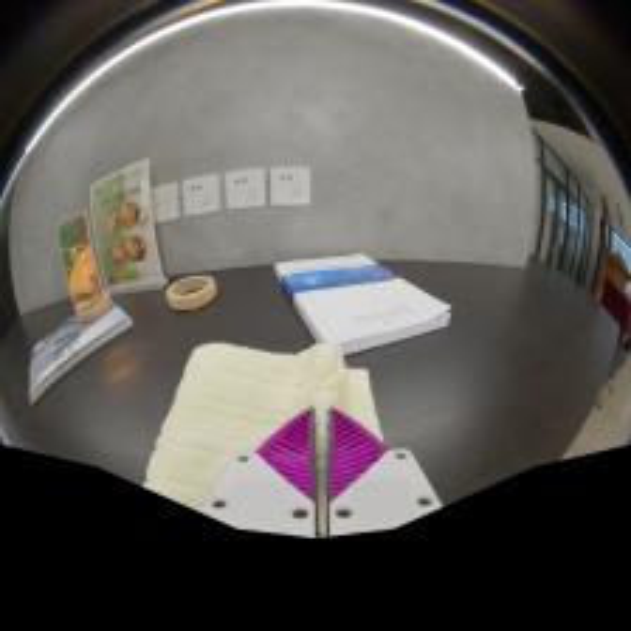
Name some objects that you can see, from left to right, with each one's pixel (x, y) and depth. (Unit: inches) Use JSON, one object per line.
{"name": "white magazine", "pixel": [125, 240], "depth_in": 16.7}
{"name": "white wall socket", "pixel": [167, 207], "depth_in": 17.9}
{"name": "beige tape roll", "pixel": [192, 291], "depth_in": 17.8}
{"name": "white wall socket", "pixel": [201, 195], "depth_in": 18.2}
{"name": "white wall socket", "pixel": [246, 190], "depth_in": 18.9}
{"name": "white wall socket", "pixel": [288, 184], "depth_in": 19.3}
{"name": "white paper stack", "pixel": [350, 302], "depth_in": 14.7}

